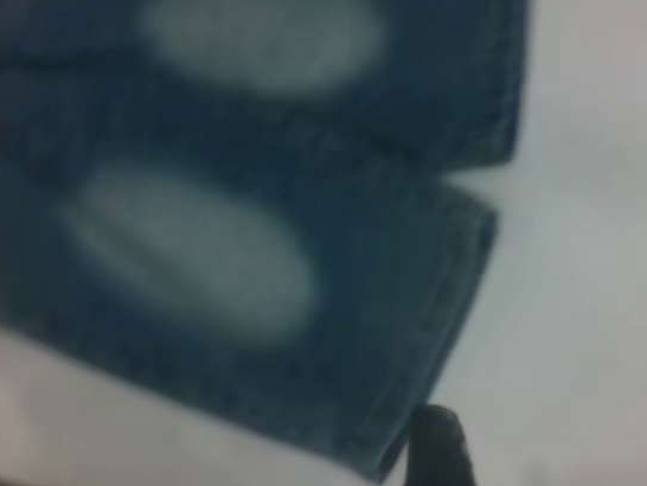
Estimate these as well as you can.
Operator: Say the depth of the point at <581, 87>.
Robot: Roughly 449 millimeters from the viewpoint.
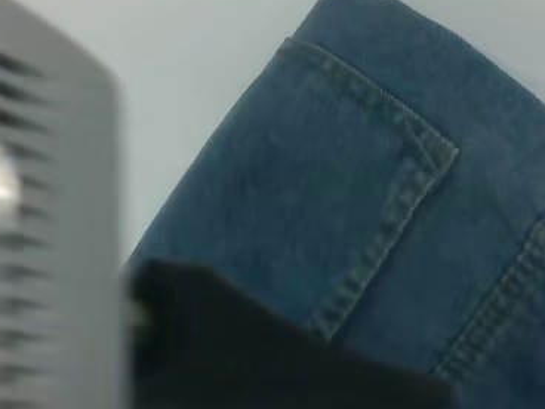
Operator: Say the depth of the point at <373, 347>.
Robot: Roughly 347 millimeters from the viewpoint.
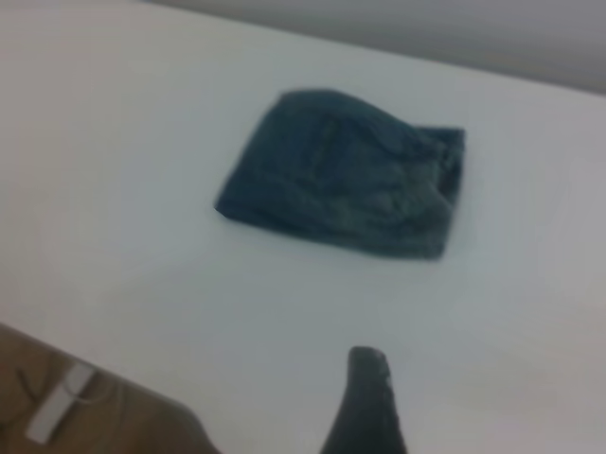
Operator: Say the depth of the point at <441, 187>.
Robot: Roughly 642 millimeters from the viewpoint.
